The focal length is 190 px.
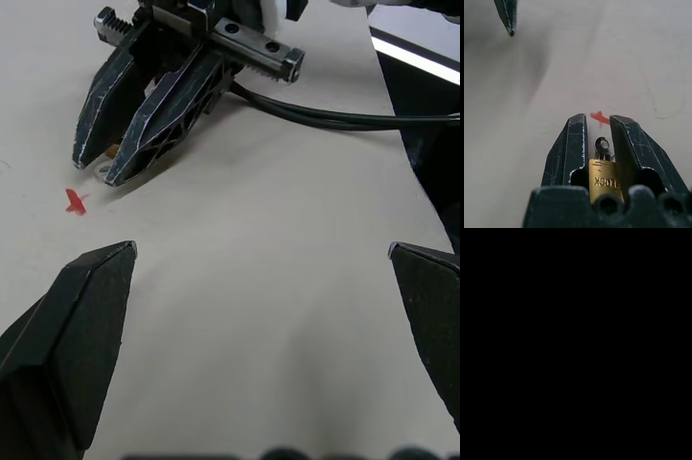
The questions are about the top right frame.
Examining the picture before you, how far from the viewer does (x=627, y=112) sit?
0.122 m

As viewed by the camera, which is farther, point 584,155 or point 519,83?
point 519,83

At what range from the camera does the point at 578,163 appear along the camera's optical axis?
63 mm

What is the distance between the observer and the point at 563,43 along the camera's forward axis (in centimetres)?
15.2

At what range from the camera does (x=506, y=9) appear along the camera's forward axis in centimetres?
12.6

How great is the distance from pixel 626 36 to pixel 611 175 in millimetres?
117

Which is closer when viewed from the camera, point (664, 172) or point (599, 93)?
point (664, 172)

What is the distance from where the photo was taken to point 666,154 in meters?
0.066

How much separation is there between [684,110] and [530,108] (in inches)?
3.94

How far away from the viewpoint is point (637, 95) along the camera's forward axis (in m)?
0.127

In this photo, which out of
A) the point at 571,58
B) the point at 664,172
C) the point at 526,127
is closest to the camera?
the point at 664,172

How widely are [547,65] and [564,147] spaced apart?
8.9cm

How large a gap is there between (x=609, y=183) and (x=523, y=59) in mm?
108

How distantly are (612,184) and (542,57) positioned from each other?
0.344 ft

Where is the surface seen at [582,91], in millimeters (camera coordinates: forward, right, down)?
(130, 3, -15)

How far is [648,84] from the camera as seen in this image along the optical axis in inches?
5.15

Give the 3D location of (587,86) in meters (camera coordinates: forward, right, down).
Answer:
(0.132, 0.007, -0.019)

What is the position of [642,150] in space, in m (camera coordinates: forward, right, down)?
(0.066, 0.023, 0.013)

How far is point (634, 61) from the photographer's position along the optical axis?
0.141 m

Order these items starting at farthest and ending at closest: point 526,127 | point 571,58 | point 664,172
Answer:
point 571,58 > point 526,127 > point 664,172

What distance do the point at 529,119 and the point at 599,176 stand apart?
58 mm

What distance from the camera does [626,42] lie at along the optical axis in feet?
0.494

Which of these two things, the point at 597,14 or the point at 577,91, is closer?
the point at 577,91
